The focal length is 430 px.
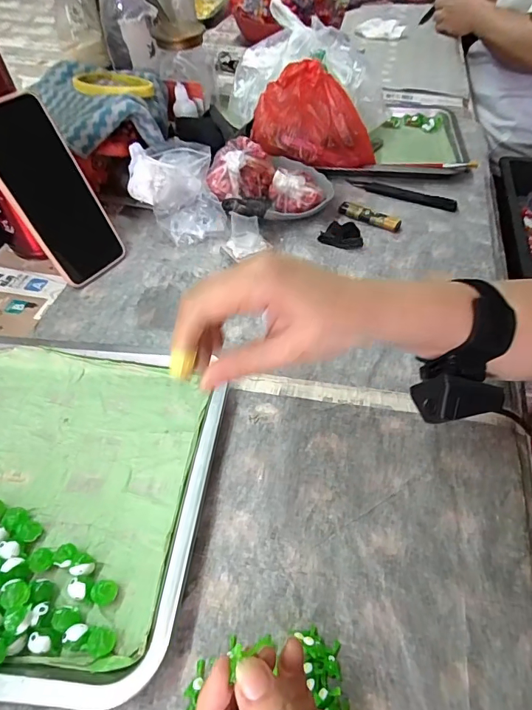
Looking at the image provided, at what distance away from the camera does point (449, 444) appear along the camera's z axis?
0.337 m

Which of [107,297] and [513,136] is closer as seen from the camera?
[107,297]

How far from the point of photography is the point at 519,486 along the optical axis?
1.016 ft

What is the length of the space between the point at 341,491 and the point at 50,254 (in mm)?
373

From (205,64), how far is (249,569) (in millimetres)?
659

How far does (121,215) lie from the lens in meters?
0.568

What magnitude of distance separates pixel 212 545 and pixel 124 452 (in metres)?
0.108

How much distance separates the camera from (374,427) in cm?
35.2

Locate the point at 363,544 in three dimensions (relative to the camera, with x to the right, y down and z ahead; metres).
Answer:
(0.071, 0.138, 0.288)

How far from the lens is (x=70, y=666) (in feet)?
0.802

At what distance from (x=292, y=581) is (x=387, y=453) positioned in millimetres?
125

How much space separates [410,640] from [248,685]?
0.134 meters

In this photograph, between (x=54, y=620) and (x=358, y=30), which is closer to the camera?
(x=54, y=620)

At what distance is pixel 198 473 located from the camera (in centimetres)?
31.1

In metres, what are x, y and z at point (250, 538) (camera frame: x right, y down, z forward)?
(-0.010, 0.135, 0.297)

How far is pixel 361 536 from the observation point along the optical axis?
292 millimetres

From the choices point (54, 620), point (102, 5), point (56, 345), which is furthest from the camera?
point (102, 5)

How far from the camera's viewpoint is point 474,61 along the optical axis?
1039mm

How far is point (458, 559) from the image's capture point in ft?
0.899

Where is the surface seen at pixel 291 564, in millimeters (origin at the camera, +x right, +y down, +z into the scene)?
(19, 148, 282)

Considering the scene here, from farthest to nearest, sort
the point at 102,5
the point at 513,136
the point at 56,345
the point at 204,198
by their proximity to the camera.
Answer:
the point at 513,136
the point at 102,5
the point at 204,198
the point at 56,345

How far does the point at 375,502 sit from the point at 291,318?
0.559ft
